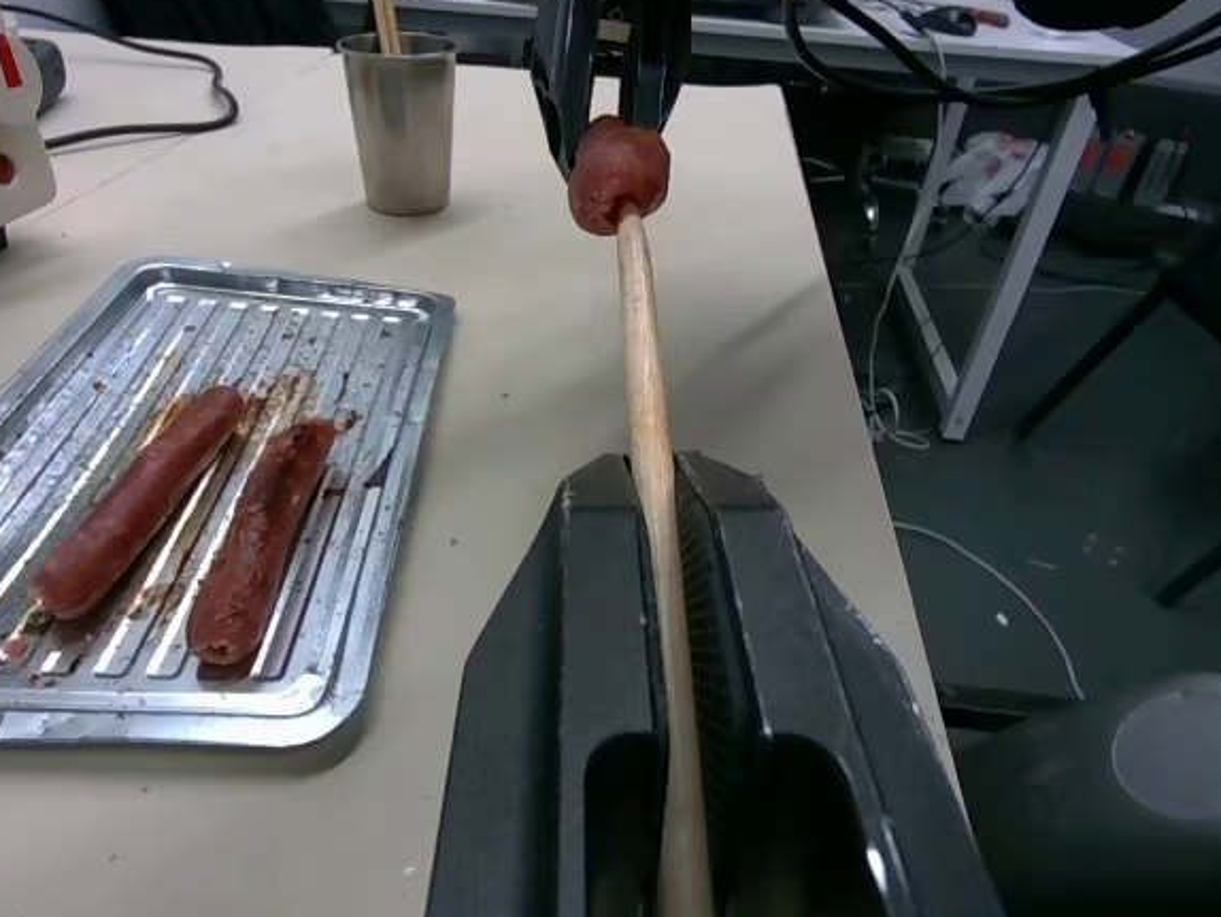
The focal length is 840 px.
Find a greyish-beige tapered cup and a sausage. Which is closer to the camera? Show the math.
Greyish-beige tapered cup: pixel (398, 92), depth ≈ 42.3 cm
Sausage: pixel (90, 560), depth ≈ 21.2 cm
Comparison: 21.2 < 42.3
Answer: sausage
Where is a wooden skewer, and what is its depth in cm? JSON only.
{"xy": [681, 884], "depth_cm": 6.5}
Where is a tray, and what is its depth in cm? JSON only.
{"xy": [345, 352], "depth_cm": 32.4}
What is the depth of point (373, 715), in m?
0.191
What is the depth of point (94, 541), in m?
0.216
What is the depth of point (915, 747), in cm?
6.0
